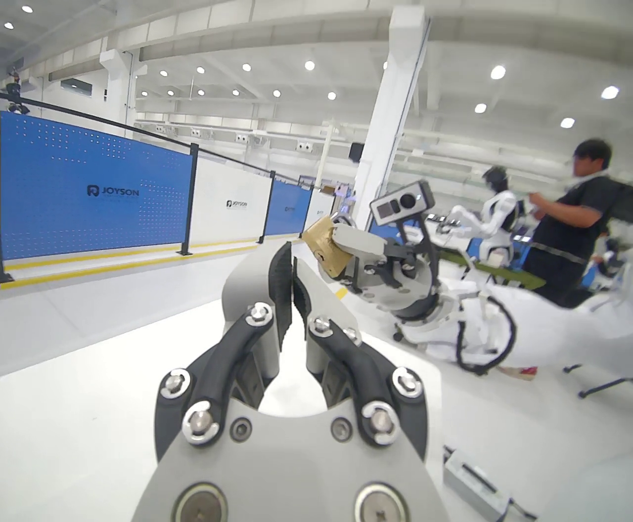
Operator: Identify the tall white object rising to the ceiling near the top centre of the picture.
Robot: It is a structural column of the building.
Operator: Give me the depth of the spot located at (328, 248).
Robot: Somewhere near 10.2 inches.
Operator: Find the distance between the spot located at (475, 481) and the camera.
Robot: The depth is 33.6 inches.
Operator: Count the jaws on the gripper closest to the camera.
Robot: Two jaws.
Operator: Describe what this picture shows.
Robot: A gripper points across a white surface in a bright industrial hall, with another robot arm beside it, blue and white partition panels on the left, and a person in dark clothes standing near a white humanoid robot on the right.
